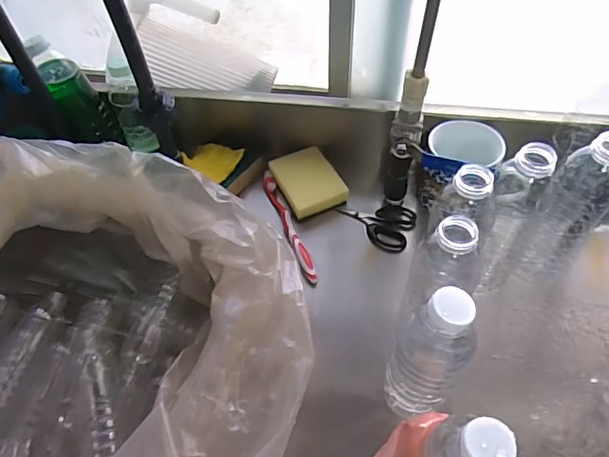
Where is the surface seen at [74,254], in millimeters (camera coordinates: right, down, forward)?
(-380, 42, 781)

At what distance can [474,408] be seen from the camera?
1.640 feet

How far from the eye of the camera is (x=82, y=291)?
0.793 meters

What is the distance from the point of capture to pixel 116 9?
1.589 ft

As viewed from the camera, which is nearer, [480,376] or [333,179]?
[480,376]

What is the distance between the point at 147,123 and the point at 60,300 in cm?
33.2

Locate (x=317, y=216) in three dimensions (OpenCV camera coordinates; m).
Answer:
(0.018, -0.017, 0.663)

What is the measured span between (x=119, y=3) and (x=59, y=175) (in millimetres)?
197

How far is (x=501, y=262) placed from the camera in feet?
1.908

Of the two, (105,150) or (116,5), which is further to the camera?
(105,150)

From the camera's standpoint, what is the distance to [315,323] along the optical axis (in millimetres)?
573

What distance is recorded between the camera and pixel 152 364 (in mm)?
660

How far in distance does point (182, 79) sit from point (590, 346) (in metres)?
0.616

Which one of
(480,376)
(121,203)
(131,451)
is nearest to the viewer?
(131,451)

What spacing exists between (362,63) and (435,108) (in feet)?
0.451

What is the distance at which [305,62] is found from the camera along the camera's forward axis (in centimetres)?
74.6

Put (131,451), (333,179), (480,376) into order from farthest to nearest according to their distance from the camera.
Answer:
(333,179)
(480,376)
(131,451)

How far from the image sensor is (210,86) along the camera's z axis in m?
0.695

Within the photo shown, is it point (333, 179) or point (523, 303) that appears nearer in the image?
point (523, 303)

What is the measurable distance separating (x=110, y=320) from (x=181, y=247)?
24.2cm

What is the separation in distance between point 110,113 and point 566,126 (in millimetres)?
598

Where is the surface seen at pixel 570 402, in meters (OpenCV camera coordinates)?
(0.275, 0.180, 0.505)

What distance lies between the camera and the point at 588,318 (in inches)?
22.11
